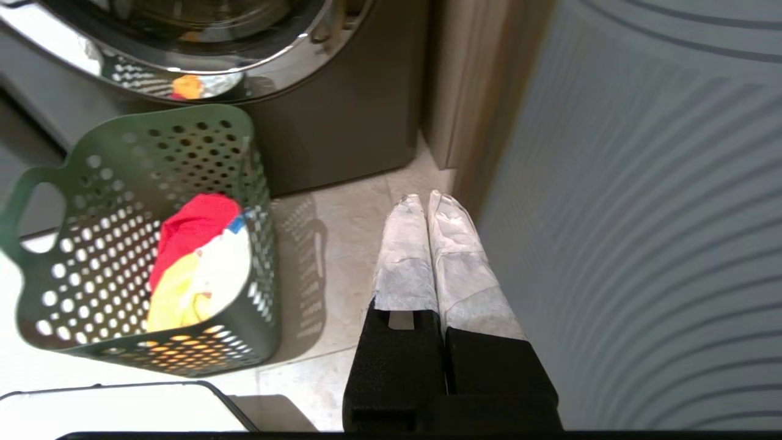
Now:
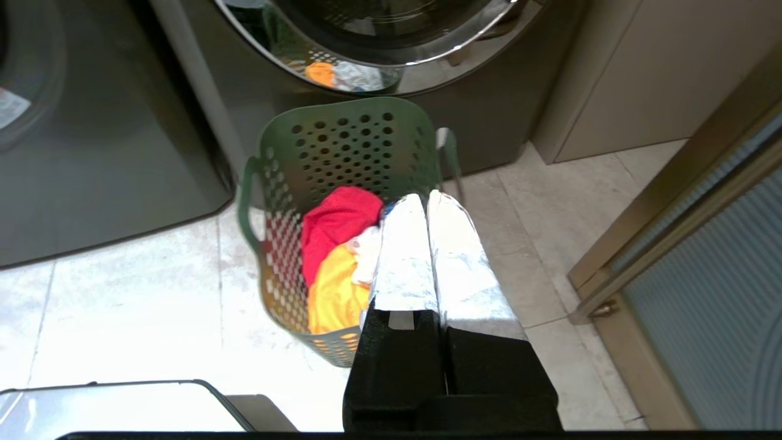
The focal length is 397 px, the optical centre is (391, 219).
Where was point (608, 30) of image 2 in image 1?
[458, 32]
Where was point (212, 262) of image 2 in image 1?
hidden
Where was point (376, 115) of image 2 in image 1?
[213, 123]
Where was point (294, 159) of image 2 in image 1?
[136, 167]
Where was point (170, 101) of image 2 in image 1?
out of view
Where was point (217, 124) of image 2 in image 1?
[53, 132]
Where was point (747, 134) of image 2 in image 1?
[504, 145]
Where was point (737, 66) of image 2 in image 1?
hidden
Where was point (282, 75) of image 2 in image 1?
[97, 82]
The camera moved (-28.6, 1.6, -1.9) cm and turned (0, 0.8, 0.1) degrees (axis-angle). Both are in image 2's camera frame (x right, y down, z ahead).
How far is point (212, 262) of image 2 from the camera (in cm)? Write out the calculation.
In image 1: hidden, so can't triangulate
Depth ≈ 82.6 cm
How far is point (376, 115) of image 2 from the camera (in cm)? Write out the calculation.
In image 1: (213, 123)
Lens distortion: small
Corrected for the turn = (213, 123) rotated by (0, -0.8, -0.1) degrees = (206, 123)
Disparity in x = 206 − 376 = -170 px
Pixels from centre = 206 − 391 = -185 px
Depth = (focal length × move right − pixels from centre × move ahead) / disparity = (397 × (-28.6) − (-185) × (-1.9)) / (-170) = (-11354.2 − 351.5) / (-170) = -11705.7 / (-170) = 68.9 cm
